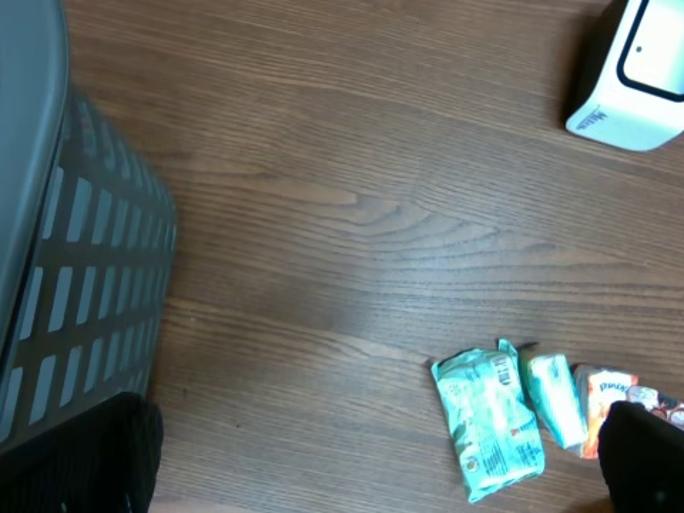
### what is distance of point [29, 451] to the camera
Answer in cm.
The depth is 7.1 centimetres.

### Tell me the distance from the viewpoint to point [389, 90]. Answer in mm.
413 millimetres.

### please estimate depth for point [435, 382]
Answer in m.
I'd estimate 0.404 metres.

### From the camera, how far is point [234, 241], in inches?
Its depth is about 15.9 inches.

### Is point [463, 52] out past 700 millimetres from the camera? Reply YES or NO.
NO

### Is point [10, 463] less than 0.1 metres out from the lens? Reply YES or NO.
YES

